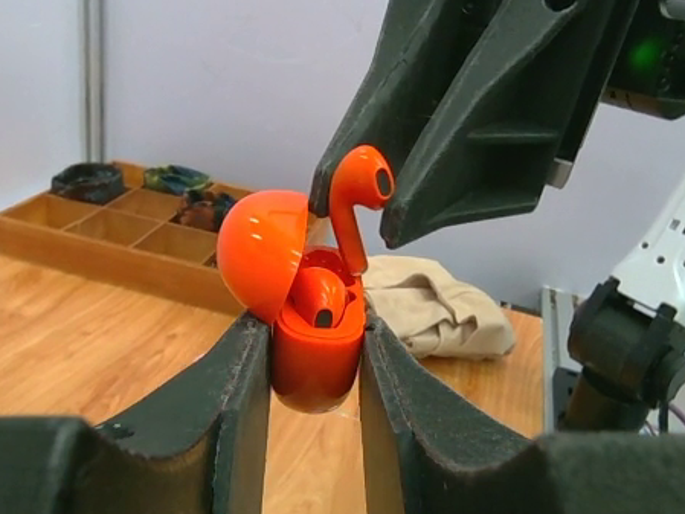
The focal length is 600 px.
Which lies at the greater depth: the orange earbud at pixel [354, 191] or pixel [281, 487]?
Pixel [281, 487]
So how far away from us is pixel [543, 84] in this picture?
18.3 cm
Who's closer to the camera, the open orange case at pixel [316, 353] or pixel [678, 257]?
The open orange case at pixel [316, 353]
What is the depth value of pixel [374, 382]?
10.1 cm
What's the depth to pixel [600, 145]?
76.5 cm
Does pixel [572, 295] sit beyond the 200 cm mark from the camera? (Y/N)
N
